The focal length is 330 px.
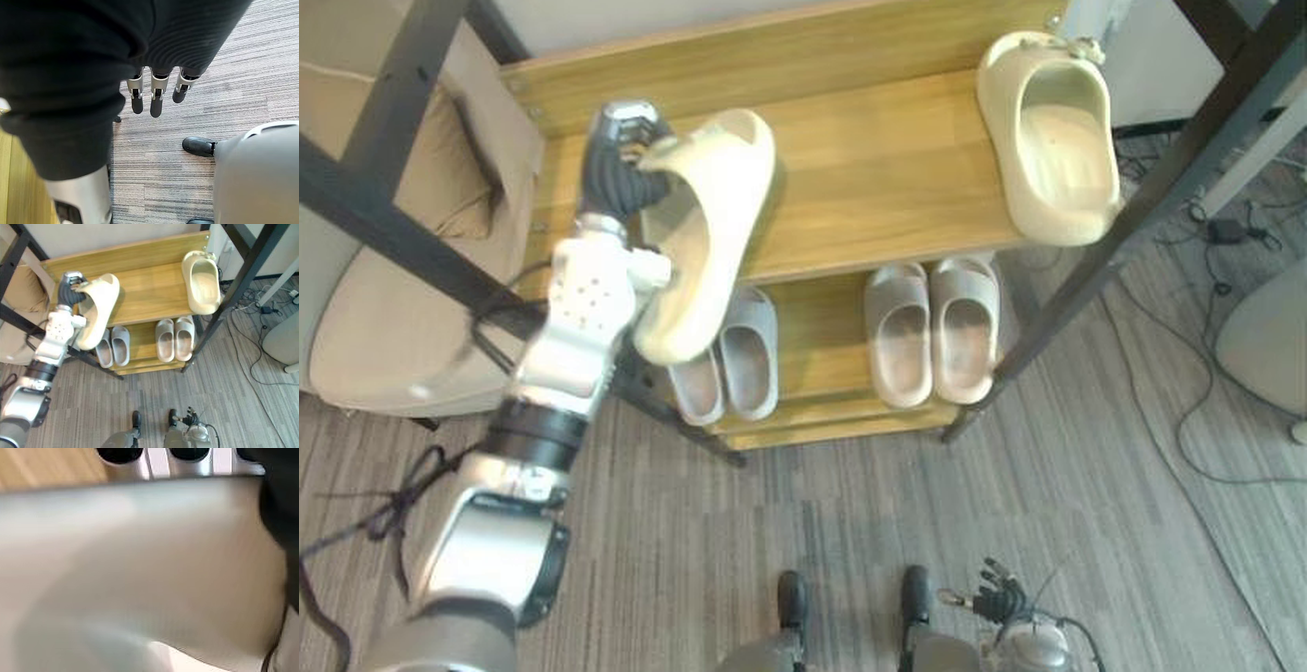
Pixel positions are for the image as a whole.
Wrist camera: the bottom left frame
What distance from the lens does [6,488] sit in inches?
5.04

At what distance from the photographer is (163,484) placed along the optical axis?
8.0cm

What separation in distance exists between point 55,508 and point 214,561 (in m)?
0.043

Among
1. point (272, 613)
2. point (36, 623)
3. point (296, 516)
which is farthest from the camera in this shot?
point (36, 623)

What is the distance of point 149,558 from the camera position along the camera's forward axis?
0.077 m

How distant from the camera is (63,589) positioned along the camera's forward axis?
0.281 ft

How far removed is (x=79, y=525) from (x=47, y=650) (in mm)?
55

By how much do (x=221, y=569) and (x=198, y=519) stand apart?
0.012 meters

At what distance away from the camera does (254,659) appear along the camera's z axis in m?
0.088

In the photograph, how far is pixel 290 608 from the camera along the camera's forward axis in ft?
0.212

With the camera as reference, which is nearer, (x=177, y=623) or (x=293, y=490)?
(x=293, y=490)

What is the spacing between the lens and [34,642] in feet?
0.383

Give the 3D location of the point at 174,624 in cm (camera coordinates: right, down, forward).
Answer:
(0.7, 1.7, 8.6)

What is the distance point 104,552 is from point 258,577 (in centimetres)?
3.6

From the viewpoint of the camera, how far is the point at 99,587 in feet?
0.269

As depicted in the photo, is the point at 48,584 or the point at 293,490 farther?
the point at 48,584

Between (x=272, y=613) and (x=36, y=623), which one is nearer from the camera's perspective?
(x=272, y=613)

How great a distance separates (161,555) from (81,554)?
0.76 inches

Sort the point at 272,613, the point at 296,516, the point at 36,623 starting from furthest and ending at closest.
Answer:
the point at 36,623
the point at 272,613
the point at 296,516

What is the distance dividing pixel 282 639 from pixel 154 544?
0.038m

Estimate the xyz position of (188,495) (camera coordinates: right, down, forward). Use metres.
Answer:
(0.009, -0.014, 0.074)

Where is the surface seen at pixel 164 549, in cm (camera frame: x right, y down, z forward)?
(0.4, -0.2, 7.6)

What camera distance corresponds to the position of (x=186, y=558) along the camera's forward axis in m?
0.075
